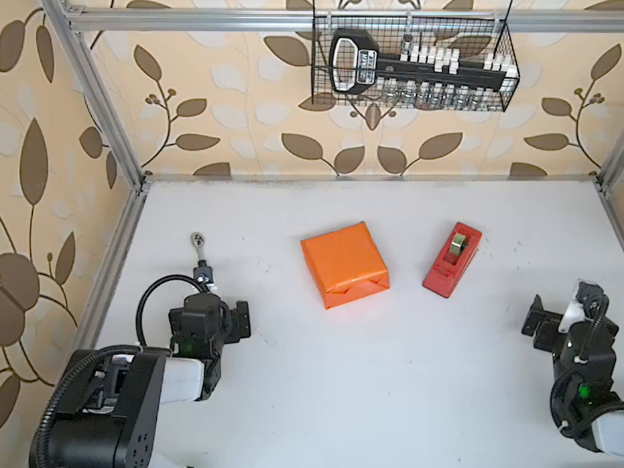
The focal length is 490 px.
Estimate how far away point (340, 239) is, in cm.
101.4
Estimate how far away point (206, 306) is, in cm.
74.6
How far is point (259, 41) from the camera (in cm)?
98.0
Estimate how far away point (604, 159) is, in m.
1.215
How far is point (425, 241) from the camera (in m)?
1.069
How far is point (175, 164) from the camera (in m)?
1.233
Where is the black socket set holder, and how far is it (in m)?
(355, 62), 0.852 m
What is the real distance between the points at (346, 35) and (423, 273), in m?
0.499
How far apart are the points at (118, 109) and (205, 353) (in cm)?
65.7
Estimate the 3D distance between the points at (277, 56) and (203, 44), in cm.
14.9
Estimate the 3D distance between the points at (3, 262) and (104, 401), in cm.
42.6
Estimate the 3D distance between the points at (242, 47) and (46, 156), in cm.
42.6
